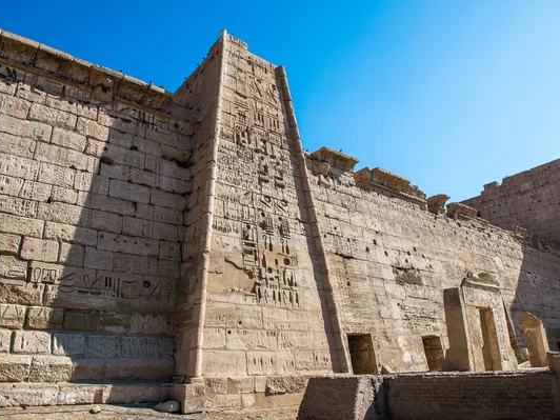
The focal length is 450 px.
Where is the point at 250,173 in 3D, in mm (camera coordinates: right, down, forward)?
(-514, -629, 7705)

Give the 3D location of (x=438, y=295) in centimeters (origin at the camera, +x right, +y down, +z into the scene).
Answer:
(376, 203, 1083)

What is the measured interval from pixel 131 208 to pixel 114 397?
2.70 m

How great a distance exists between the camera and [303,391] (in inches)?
249

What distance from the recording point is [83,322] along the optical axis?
5755mm

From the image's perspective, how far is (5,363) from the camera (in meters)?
4.96

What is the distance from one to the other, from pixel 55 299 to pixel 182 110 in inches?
163

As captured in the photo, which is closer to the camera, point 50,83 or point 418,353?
point 50,83

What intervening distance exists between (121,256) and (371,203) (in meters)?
6.23

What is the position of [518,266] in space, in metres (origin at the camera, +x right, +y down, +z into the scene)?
(7.61, 1.82, 14.63)

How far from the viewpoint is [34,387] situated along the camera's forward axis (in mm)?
4926

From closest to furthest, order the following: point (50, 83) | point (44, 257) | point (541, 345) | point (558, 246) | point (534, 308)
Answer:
point (44, 257), point (50, 83), point (541, 345), point (534, 308), point (558, 246)

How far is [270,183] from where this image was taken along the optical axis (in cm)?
791

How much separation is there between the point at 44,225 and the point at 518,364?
8373 millimetres

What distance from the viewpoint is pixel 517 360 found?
8687 millimetres

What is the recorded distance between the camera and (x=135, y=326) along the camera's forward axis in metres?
6.12

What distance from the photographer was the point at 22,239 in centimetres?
565

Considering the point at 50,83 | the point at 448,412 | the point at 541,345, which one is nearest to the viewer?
the point at 448,412

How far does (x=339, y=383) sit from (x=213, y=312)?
205 cm

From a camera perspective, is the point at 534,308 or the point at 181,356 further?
the point at 534,308

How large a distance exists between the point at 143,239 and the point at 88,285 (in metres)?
1.07

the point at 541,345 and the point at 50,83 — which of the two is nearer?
the point at 50,83

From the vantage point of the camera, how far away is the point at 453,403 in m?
4.48
